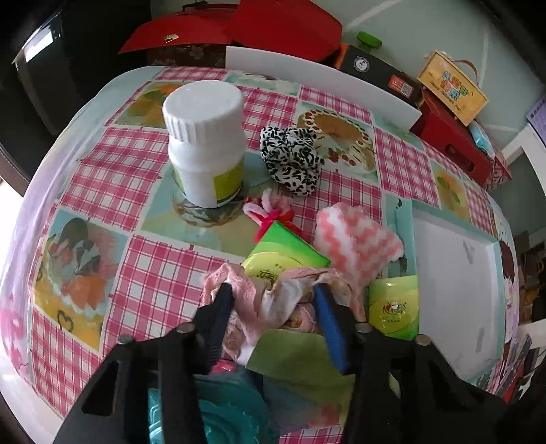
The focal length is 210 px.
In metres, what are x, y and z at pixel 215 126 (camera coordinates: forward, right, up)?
(0.100, -0.031, 0.059)

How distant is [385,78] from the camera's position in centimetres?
26.6

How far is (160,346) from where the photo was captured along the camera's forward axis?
6.2cm

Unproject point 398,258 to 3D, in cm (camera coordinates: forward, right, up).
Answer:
(18.5, 12.9, -2.3)

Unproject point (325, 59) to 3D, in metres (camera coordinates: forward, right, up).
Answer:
(0.273, 0.096, 0.319)

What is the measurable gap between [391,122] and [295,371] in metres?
0.387

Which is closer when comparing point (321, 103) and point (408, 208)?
point (408, 208)

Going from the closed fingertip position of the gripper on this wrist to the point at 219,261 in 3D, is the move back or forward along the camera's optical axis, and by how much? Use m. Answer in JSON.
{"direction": "forward", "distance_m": 0.038}

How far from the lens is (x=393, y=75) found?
25.8 cm

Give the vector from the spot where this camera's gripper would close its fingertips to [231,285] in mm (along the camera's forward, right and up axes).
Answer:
(-21, -22, 8)

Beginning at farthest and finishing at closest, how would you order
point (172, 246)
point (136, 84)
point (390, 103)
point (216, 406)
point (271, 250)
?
point (390, 103) → point (136, 84) → point (172, 246) → point (271, 250) → point (216, 406)

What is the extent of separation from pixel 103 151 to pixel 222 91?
0.191 meters

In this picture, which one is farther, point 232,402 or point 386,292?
point 386,292

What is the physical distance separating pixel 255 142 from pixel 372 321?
0.216 metres

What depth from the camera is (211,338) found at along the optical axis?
74 mm

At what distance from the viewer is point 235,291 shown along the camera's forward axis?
108 millimetres

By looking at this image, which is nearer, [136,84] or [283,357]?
[283,357]

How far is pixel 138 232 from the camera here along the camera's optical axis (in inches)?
6.45

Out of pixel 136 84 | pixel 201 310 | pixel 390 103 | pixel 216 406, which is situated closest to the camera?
pixel 216 406

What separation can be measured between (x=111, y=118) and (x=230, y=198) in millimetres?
237

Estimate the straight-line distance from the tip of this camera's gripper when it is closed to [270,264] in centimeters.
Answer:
1.6

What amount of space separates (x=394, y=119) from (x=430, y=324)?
37.3 cm

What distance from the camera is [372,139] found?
0.257 m

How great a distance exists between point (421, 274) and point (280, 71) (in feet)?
1.287

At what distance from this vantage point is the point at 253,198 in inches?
7.72

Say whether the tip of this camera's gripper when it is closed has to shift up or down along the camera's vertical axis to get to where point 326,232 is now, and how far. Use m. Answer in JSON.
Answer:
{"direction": "up", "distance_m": 0.037}

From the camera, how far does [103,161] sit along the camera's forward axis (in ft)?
0.573
